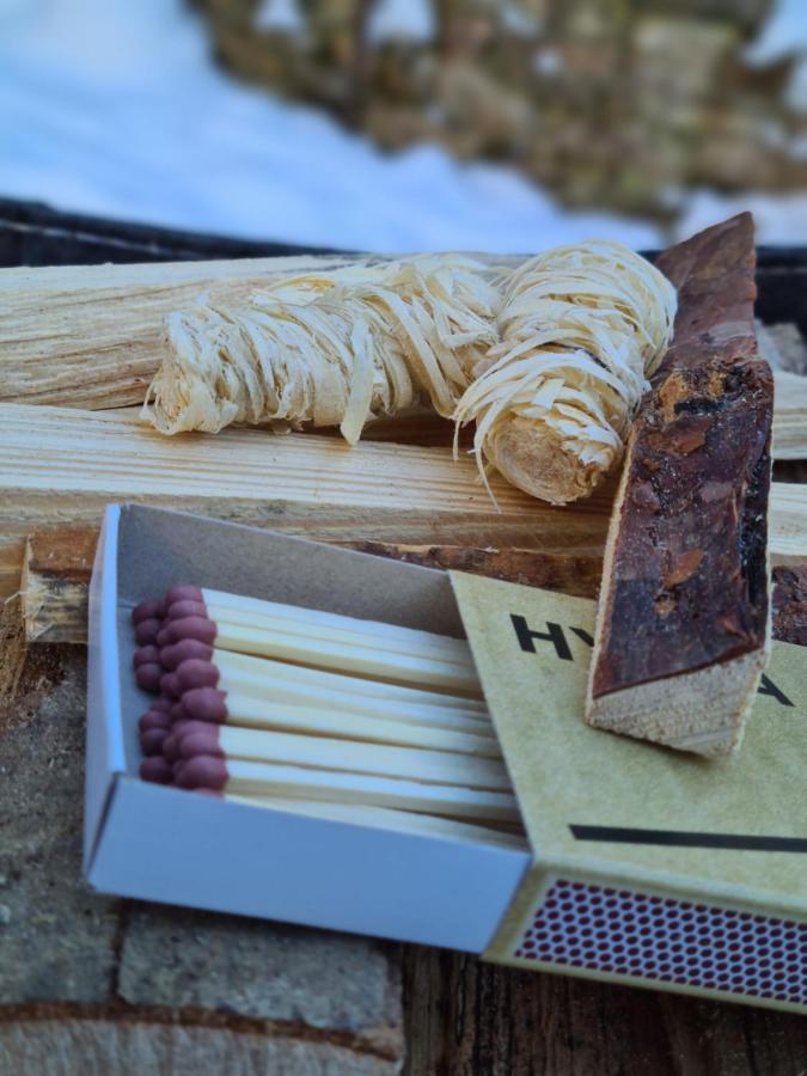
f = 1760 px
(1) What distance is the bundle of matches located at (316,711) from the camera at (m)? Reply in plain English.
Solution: Measured from the camera, the bundle of matches located at (316,711) is 0.262 m away.
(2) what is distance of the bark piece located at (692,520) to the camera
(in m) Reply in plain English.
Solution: Relative to the camera, the bark piece located at (692,520) sits at a depth of 0.280 m.
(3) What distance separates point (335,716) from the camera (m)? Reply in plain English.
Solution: The image puts point (335,716) at a depth of 0.262 m.
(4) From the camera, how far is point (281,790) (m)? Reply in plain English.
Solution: The depth at point (281,790) is 0.248 m.
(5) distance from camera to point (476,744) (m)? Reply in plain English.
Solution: Looking through the camera, point (476,744) is about 0.269 m away.
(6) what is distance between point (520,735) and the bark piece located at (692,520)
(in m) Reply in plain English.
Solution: The distance from point (520,735) to the bark piece located at (692,520) is 0.050 m.
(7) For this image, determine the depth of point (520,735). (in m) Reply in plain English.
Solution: Point (520,735) has a depth from the camera of 0.254 m.
